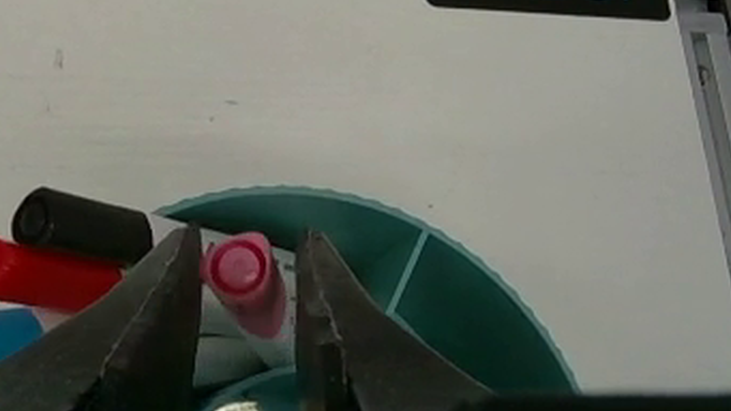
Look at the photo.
the organiser at (453, 298) L/R of the fingertips = right
the pink-capped pen at (241, 272) distance (gripper tips) (cm) = 1.7
the organiser at (453, 298) offset from the jaw tips along pointing direction (cm) = 2.8
